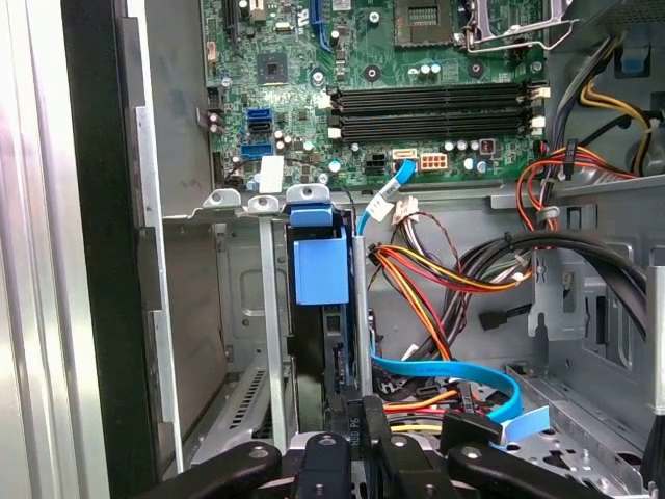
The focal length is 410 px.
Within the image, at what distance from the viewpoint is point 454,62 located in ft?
0.97

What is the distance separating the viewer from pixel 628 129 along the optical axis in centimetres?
30.6

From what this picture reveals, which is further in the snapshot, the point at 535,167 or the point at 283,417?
the point at 535,167

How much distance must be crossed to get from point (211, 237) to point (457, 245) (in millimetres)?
186

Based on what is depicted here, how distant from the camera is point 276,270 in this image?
0.564 feet

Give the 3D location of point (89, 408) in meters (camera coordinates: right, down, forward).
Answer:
(-0.200, 0.126, 0.335)

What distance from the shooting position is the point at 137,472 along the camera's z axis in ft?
0.51

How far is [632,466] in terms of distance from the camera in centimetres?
20.0

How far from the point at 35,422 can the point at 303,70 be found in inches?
13.92

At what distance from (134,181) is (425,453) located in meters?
0.13

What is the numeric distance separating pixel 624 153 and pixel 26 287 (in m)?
0.48

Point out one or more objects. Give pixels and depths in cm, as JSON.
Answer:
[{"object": "disk", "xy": [340, 359], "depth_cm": 17.3}]

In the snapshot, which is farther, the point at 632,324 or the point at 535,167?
the point at 535,167

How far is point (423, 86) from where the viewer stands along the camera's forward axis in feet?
0.95

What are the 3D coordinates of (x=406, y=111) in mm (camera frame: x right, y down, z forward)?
(53, -103, 294)

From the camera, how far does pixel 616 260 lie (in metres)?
0.21

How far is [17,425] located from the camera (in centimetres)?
33.4

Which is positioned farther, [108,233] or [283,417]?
[283,417]
